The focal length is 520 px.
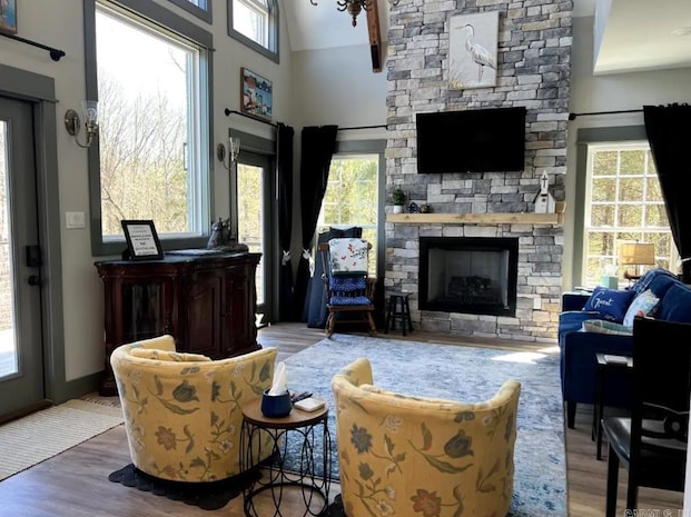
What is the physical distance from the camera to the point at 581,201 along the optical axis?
5.67m

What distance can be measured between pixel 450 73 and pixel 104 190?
381 cm

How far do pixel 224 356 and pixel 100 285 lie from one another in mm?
1205

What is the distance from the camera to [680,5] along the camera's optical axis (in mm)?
3531

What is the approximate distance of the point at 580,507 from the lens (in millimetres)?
2427

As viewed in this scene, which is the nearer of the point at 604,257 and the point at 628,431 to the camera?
the point at 628,431

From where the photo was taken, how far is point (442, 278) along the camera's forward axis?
6.15 m

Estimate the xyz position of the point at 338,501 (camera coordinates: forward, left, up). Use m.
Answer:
(2.37, 0.03, -1.12)

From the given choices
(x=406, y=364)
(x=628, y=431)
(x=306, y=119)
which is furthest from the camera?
(x=306, y=119)

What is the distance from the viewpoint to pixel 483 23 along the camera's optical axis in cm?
556

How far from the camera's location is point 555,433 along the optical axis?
3.24m

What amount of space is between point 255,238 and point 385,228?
160cm

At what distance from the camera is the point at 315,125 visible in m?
6.67

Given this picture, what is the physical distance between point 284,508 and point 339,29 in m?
5.69

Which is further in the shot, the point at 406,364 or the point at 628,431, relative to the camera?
the point at 406,364

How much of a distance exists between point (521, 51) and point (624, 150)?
1.54 m

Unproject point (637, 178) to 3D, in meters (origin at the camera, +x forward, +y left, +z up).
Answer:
(5.55, -3.12, 0.86)

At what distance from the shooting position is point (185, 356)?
248cm

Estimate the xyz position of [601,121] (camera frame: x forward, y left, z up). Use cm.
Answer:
(555, -274, 147)

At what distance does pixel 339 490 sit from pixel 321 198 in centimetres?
445

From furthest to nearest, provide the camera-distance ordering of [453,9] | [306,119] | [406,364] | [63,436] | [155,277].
[306,119], [453,9], [406,364], [155,277], [63,436]

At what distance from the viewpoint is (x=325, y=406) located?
232 centimetres

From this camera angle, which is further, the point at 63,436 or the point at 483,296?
the point at 483,296
